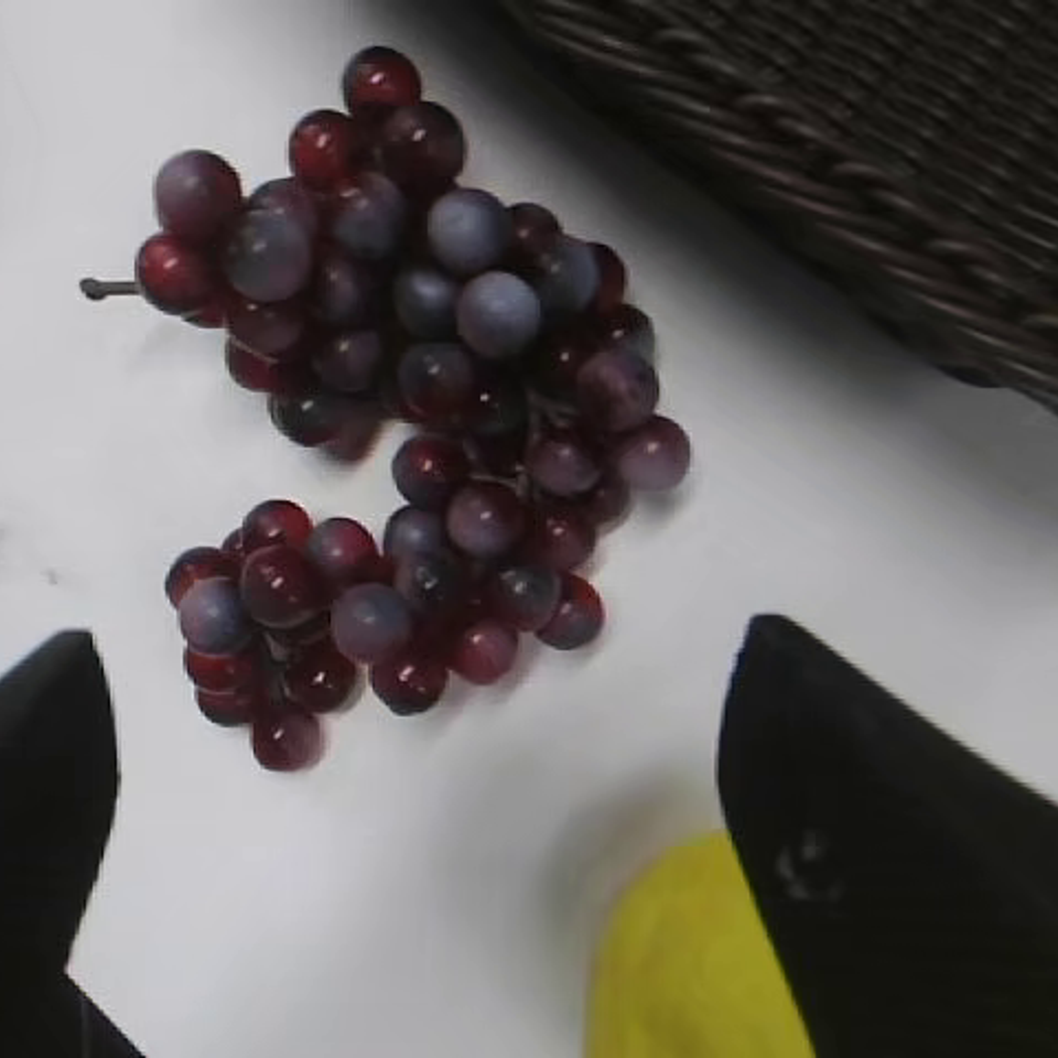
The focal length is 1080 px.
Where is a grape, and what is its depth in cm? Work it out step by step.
Position in the image: (195, 186)
Edge pixels: (162, 226), (226, 162)
Size in pixels = sqrt((226 - 162)^2 + (226 - 162)^2) = 91 px
True size: about 1.9 cm
Distance from the camera = focal length * true size / size in pixels = 1080 * 1.9 / 91 = 22.5 cm
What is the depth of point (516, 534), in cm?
24.7
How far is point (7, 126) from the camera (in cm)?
31.4
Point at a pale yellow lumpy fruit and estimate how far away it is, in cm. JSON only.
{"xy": [688, 981], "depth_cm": 22.2}
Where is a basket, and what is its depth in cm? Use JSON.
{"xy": [935, 148], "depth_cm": 26.9}
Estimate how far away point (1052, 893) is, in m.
0.07
